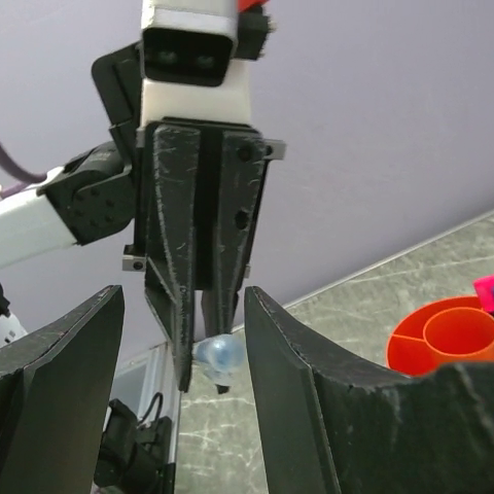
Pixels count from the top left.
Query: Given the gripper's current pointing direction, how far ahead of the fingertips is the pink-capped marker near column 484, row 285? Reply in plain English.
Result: I'd say 15.0 centimeters.
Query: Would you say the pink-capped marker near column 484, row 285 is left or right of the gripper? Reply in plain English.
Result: Confirmed: right.
